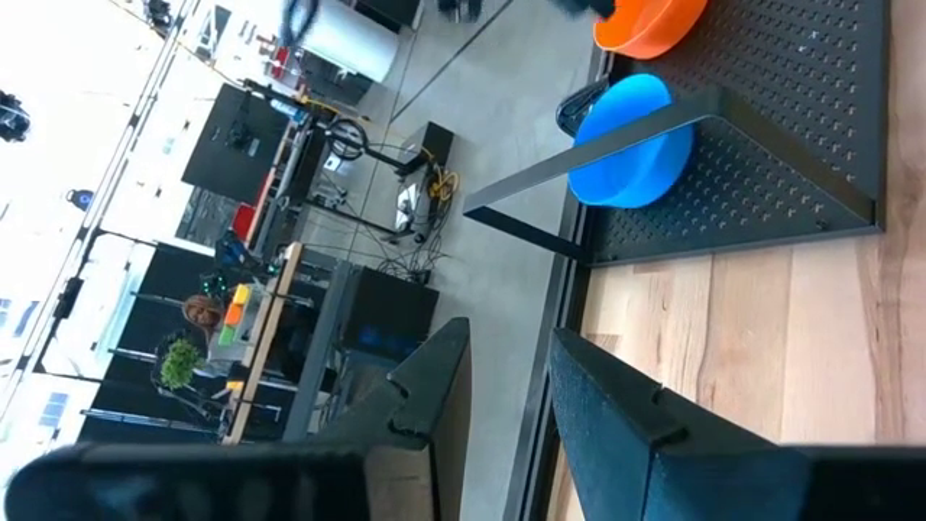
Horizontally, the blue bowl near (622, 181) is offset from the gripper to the right.
